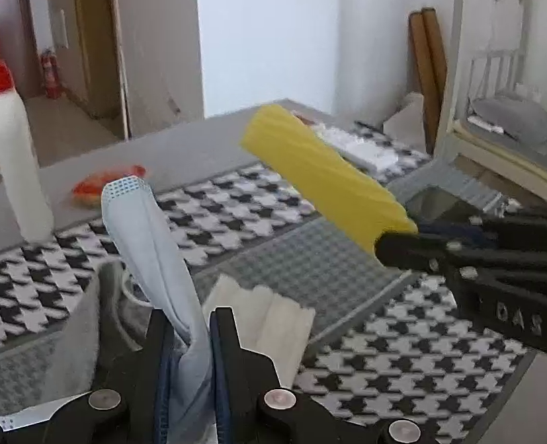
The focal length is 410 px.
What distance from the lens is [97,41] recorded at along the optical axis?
93.34 inches

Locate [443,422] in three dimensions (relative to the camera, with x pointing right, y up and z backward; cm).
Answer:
(11.5, -12.6, -22.4)

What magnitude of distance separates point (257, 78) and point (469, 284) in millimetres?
1523

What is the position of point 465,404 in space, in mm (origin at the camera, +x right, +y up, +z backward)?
(135, -120, -234)

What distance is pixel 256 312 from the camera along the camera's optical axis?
28.1cm

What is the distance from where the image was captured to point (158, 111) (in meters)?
1.780

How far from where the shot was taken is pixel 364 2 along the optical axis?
5.670 ft

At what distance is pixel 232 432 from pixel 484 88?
6.094 feet

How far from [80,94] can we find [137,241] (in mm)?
3187

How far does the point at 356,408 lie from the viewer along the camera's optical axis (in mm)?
234

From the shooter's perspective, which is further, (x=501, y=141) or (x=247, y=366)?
(x=501, y=141)

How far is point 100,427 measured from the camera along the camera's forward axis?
63mm

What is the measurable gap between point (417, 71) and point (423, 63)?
0.113 m

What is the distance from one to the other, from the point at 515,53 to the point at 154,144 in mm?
2008

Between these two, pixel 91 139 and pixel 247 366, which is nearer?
pixel 247 366

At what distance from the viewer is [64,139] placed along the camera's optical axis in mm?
2360

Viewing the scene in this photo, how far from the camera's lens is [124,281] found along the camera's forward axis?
0.999ft

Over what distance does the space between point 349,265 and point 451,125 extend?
1294 millimetres

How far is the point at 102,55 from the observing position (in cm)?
243.2

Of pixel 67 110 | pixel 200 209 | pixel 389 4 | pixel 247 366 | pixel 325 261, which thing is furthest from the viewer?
pixel 67 110

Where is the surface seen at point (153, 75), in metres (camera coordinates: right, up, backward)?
(-0.524, 0.665, -1.696)

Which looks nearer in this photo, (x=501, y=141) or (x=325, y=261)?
(x=325, y=261)

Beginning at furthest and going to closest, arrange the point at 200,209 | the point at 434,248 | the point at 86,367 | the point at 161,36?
1. the point at 161,36
2. the point at 200,209
3. the point at 86,367
4. the point at 434,248
